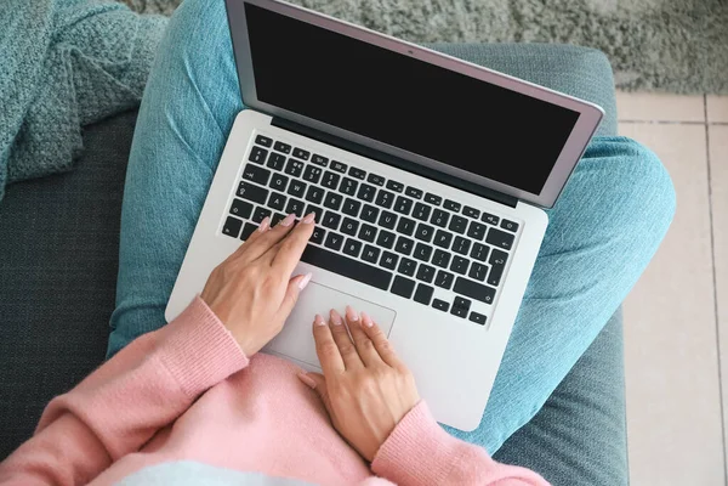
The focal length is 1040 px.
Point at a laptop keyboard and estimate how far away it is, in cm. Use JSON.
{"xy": [375, 227], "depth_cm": 103.3}
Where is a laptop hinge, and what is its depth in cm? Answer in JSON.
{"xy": [394, 160], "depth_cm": 103.8}
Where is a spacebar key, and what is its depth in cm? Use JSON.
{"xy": [346, 267], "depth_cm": 103.1}
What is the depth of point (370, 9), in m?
1.48
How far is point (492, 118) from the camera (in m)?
0.94
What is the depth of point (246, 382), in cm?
100.0
